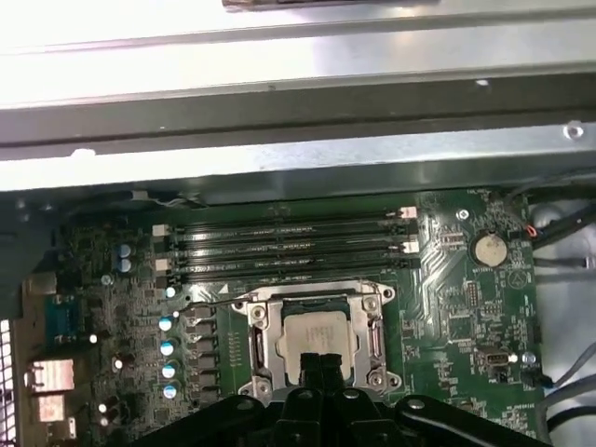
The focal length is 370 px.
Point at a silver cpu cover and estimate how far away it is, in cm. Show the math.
Pixel: (348, 331)
Edge pixels: (250, 345), (382, 335)
Apparent span = √((382 - 250)² + (345 - 335)²) = 132 px
Real span ≈ 8.2 cm
Depth = focal length × real span / apparent span = 370 × 8.2 / 132 = 23.0 cm
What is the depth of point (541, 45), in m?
0.26
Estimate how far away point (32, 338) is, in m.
0.21
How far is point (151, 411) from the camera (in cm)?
22.9
